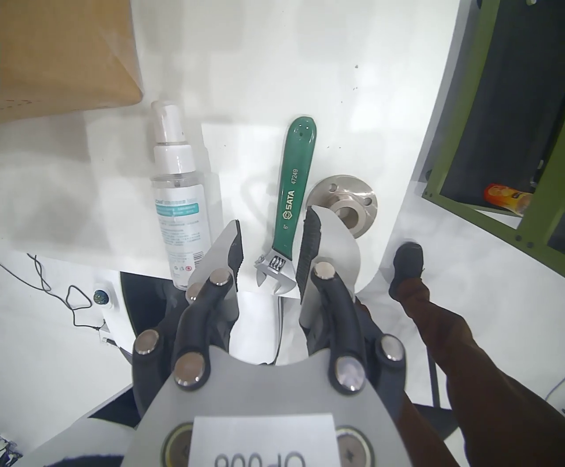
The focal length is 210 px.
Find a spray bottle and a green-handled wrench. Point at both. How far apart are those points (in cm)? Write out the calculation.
Spray bottle: at (177, 184), depth ≈ 14.7 cm
Green-handled wrench: at (275, 263), depth ≈ 19.2 cm
Offset in the image plane ≈ 9.3 cm
Depth offset = 19.2 − 14.7 = 4.5 cm
Distance = √(offset in the image plane² + depth offset²) = √(9.3² + 4.5²) = 10.3 cm
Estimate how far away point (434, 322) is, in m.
0.631
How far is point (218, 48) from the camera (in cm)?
14.0
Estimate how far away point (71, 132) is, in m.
0.173
